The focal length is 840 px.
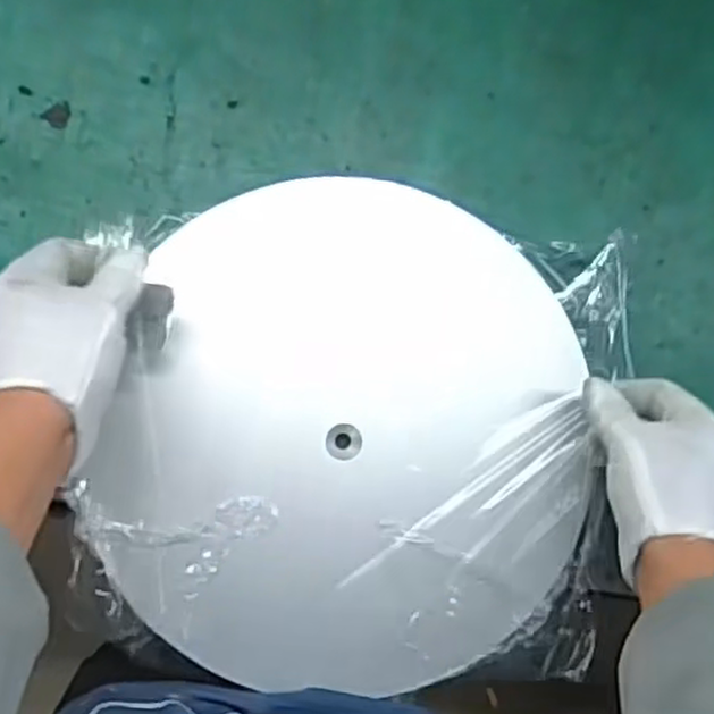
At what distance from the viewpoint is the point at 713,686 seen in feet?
1.217

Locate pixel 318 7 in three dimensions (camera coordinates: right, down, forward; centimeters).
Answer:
(-2.5, -22.1, 55.7)

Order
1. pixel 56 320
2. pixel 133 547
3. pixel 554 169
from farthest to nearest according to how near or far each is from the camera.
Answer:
pixel 554 169 > pixel 133 547 > pixel 56 320

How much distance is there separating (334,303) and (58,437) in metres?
0.213

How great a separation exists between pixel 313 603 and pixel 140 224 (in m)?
0.266

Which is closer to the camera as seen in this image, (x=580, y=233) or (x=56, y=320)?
(x=56, y=320)

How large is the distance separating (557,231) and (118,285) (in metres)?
0.285

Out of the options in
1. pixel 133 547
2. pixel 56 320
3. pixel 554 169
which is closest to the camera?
pixel 56 320

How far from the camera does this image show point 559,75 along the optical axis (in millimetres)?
568

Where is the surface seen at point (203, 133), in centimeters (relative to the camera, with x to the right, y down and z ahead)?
(-9.7, -14.0, 54.8)

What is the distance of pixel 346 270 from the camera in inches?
21.56

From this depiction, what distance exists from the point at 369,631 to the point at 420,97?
0.349m

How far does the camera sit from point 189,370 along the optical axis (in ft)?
1.728

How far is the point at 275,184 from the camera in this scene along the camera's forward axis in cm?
54.2

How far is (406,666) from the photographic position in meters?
0.536

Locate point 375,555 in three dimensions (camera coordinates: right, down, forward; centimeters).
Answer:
(1.2, 13.0, 53.9)

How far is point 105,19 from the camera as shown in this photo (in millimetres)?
545

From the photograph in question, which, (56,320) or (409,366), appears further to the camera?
(409,366)

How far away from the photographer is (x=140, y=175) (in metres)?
0.546

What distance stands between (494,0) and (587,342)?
0.228 metres

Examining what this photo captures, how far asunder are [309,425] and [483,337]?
126mm

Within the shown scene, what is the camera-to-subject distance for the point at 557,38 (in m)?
0.567
